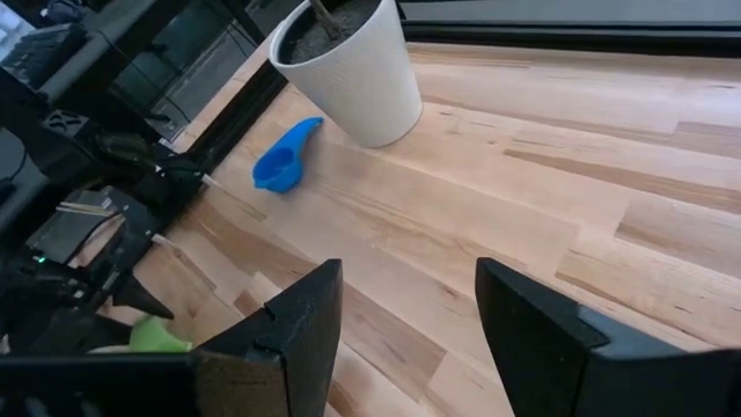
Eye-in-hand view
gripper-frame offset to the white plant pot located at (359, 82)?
left: 2.7 centimetres, up: 4.3 centimetres, forward: 27.2 centimetres
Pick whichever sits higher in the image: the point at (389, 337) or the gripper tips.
the gripper tips
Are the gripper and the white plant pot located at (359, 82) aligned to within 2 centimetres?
nope
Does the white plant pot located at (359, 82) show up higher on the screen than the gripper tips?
yep
